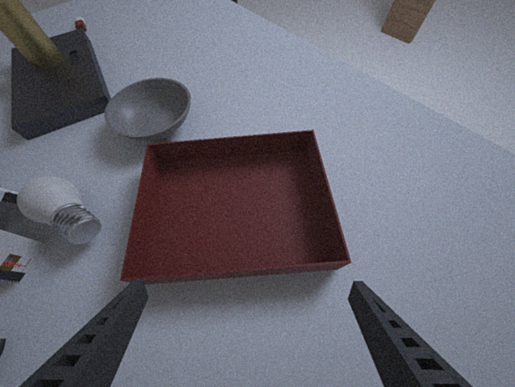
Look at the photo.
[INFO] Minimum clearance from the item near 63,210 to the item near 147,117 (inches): 2.5 inches
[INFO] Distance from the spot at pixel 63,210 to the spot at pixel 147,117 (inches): 5.6 inches
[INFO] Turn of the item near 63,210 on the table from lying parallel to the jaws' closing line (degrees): 35°
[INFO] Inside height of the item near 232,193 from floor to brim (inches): 1.1 inches
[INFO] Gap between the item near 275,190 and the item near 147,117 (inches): 0.5 inches
